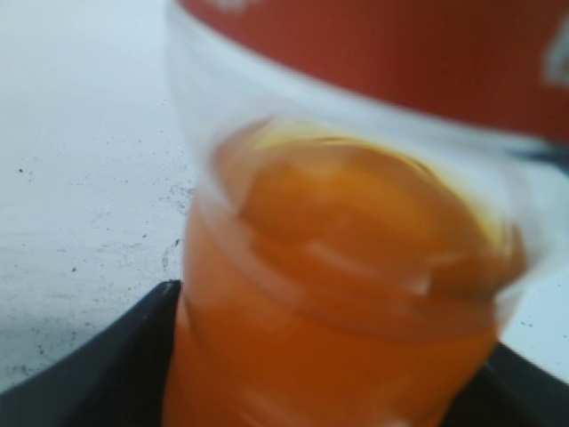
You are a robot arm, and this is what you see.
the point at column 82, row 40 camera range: 33.0 centimetres.
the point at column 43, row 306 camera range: 15.2 centimetres.
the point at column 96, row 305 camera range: 15.5 centimetres.
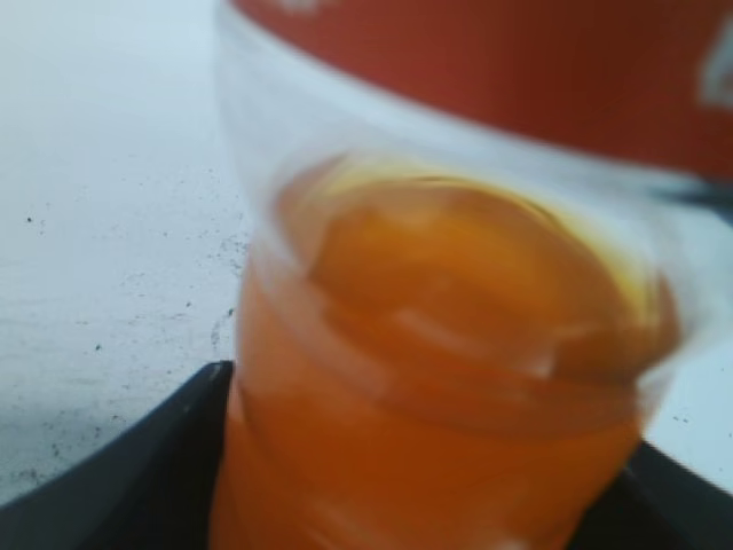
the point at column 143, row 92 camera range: 29.8 centimetres.
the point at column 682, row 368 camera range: 19.8 centimetres.
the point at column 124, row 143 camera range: 25.6 centimetres.
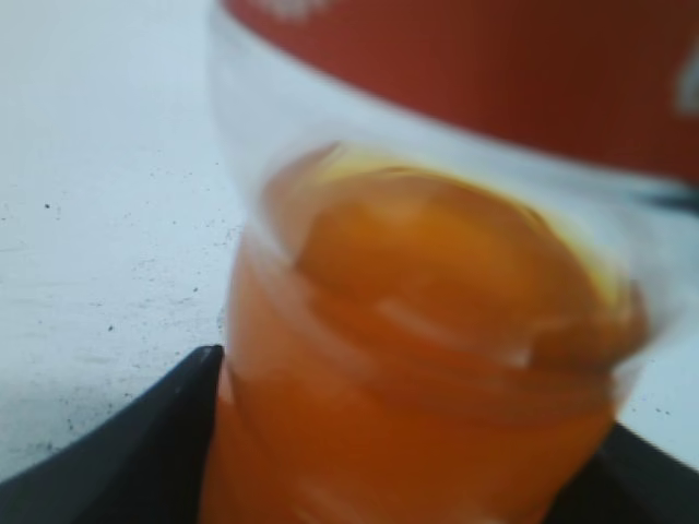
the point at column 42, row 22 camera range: 34.8 centimetres.
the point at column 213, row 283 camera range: 19.0 centimetres.
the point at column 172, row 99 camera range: 29.5 centimetres.
